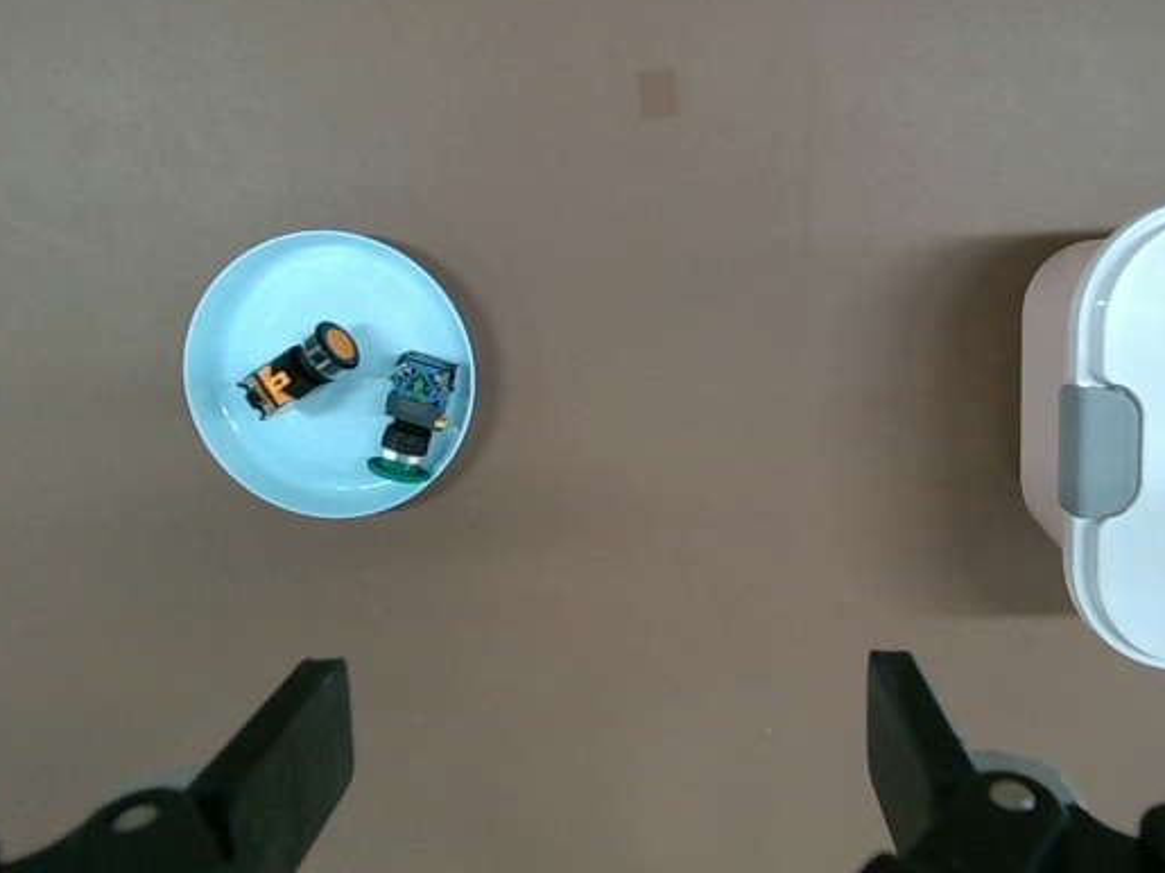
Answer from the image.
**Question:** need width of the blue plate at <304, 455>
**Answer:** 0.185 meters

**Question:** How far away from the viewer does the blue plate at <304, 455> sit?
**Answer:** 0.575 meters

